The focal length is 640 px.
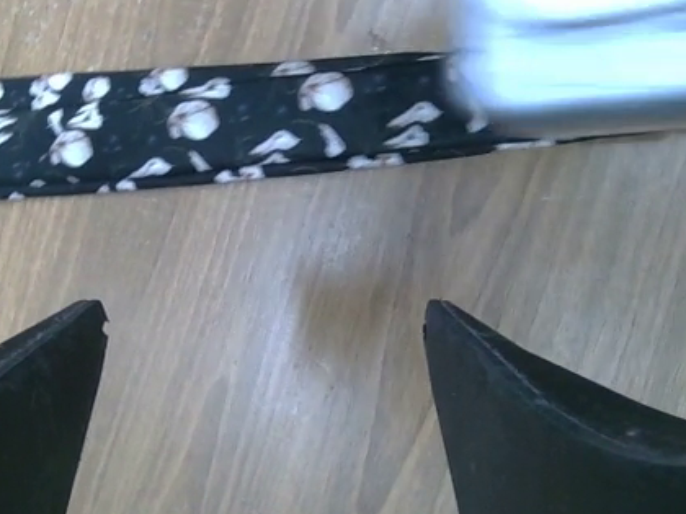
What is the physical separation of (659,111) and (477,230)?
168 millimetres

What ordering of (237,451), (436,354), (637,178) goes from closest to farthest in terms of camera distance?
(436,354), (637,178), (237,451)

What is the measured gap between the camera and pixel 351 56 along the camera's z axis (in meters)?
0.251

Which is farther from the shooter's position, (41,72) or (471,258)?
(41,72)

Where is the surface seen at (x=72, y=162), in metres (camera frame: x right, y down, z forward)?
(-0.117, -0.041, 0.267)

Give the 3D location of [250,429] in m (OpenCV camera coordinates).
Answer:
(-0.038, 0.071, 0.261)

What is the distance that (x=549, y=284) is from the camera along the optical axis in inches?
9.53

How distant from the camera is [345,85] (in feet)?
0.824

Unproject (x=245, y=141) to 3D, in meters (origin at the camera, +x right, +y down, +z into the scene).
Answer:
(-0.040, -0.047, 0.258)

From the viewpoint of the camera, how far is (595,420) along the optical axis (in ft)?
0.270

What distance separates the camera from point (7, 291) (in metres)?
0.278

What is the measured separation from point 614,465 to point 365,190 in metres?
0.192

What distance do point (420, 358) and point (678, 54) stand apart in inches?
7.39

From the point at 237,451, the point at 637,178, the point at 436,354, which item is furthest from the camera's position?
the point at 237,451

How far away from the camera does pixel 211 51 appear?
26.1 centimetres

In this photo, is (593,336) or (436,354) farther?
(593,336)

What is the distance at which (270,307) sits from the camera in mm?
259

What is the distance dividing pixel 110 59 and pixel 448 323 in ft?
0.682

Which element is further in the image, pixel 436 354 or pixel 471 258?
pixel 471 258

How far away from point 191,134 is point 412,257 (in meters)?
0.103

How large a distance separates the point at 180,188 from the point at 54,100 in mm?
72

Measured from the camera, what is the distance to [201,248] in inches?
10.35

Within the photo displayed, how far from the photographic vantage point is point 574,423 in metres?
0.081
